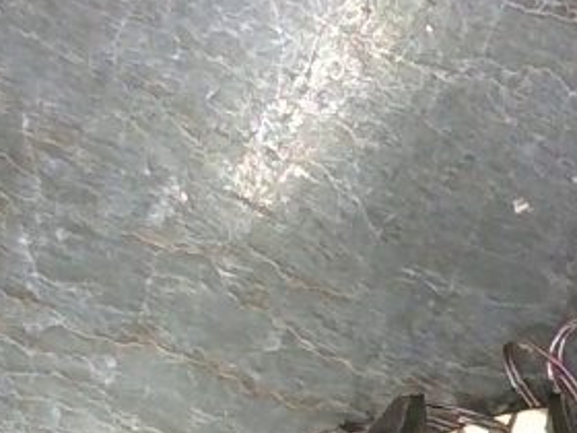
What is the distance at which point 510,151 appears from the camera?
0.497 feet

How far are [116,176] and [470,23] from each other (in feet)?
0.242

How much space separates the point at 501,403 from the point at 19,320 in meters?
0.101

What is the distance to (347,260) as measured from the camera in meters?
0.167

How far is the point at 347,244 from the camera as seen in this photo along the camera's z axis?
0.167 m

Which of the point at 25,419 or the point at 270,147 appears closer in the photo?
the point at 270,147

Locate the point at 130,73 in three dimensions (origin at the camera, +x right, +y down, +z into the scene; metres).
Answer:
(-0.027, -0.025, 0.176)

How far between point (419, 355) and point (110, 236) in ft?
0.212

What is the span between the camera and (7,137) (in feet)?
0.618

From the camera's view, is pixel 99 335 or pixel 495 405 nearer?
pixel 495 405

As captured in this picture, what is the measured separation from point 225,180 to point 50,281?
0.045 meters

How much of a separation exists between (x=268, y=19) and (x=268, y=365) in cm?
6.5

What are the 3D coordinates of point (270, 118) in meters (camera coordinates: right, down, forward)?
(-0.002, -0.017, 0.167)

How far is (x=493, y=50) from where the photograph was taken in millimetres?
149

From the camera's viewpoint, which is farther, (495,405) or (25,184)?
(25,184)

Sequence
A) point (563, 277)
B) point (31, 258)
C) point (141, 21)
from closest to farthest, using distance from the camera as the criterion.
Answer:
point (563, 277) → point (141, 21) → point (31, 258)

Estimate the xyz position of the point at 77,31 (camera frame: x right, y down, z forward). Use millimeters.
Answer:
(-36, -33, 178)

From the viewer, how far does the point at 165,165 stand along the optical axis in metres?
0.177

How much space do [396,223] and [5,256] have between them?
0.082 metres

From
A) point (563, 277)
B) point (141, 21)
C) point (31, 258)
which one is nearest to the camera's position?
point (563, 277)

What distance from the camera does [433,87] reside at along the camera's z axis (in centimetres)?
15.5

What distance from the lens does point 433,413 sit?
0.167 metres

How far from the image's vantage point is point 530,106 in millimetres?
149
